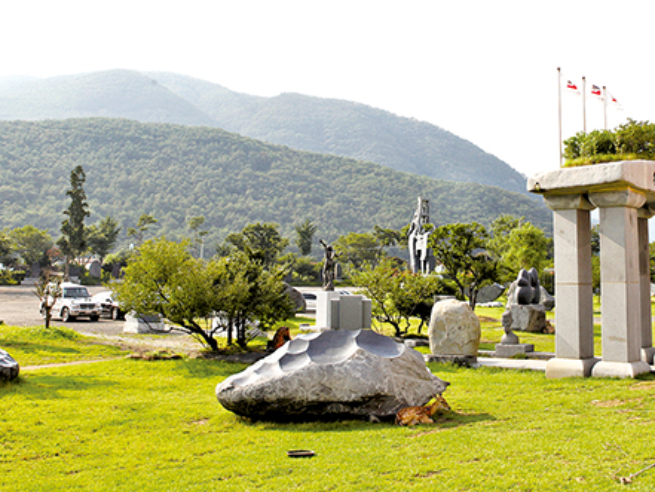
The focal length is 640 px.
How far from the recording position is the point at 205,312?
1655 centimetres

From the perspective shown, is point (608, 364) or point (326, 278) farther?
point (326, 278)

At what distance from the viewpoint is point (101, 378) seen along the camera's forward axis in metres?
13.8

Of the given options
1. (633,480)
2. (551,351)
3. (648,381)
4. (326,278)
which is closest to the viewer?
(633,480)

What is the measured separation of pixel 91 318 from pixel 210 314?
1591 cm

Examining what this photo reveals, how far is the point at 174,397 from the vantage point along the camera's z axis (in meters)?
11.3

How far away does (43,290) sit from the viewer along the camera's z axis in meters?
27.1

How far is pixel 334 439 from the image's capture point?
24.1ft

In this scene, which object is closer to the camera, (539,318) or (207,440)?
(207,440)

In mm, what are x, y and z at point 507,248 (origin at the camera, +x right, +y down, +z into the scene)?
(16134, 253, 55411)

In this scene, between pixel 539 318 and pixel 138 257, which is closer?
pixel 138 257

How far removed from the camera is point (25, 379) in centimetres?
1335

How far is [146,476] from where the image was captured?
20.7 feet

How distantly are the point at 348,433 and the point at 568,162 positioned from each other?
699cm

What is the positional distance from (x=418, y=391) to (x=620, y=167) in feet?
17.5

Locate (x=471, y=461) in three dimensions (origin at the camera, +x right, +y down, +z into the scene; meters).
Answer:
(1.36, 2.04, 5.88)

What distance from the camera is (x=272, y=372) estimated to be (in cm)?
848

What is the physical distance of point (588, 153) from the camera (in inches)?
466

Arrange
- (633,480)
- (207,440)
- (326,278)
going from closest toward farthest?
(633,480) < (207,440) < (326,278)

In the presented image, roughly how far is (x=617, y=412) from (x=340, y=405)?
11.7 feet

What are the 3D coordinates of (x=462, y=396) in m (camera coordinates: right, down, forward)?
(2.19, 2.43, 10.09)

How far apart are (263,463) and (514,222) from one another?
205 feet

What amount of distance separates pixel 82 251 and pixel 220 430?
71011 mm
